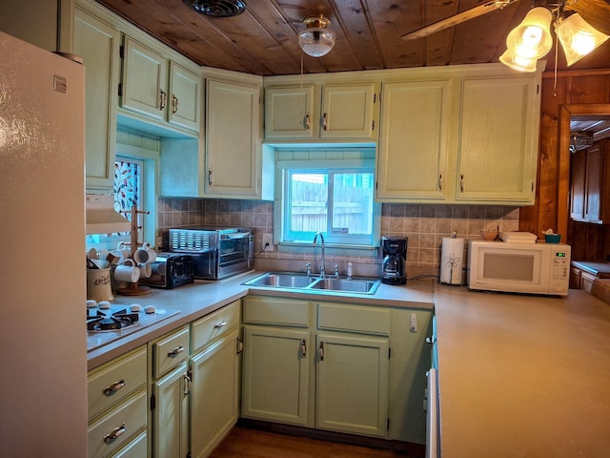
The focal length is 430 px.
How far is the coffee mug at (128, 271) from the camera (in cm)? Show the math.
Opposite edges: (113, 272), (140, 272)
Actual size: about 13.6 cm
Size in the image = 140 - 113 = 27 px
Depth = focal length * actual size / size in the image = 430 * 13.6 / 27 = 216.6 cm
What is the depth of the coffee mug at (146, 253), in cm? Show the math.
Opposite edges: (133, 254), (157, 254)
Actual size: about 12.3 cm
Size in the image = 157 - 133 = 24 px
Depth = focal length * actual size / size in the image = 430 * 12.3 / 24 = 220.4 cm
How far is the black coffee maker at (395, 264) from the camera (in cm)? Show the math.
Opposite edges: (394, 237), (393, 285)
Actual size: about 30.1 cm
Size in the image = sqrt((394 - 393)^2 + (285 - 237)^2) = 48 px
Depth = focal length * actual size / size in the image = 430 * 30.1 / 48 = 269.6 cm
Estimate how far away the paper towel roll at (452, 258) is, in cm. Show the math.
Opposite edges: (453, 237), (451, 284)
Actual size: about 29.5 cm
Size in the image = sqrt((453 - 451)^2 + (284 - 237)^2) = 47 px
Depth = focal length * actual size / size in the image = 430 * 29.5 / 47 = 269.9 cm
